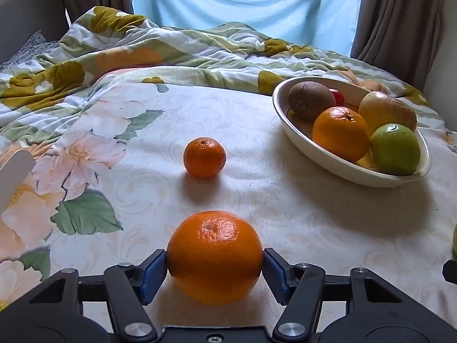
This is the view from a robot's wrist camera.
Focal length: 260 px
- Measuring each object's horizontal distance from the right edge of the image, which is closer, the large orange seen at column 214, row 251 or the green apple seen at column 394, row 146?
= the green apple
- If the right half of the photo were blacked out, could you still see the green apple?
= no
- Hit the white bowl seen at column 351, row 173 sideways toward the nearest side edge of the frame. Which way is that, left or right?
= right
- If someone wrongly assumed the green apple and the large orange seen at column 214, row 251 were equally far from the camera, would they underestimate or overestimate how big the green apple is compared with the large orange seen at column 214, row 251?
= underestimate
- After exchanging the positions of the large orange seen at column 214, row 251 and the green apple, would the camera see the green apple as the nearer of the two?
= yes
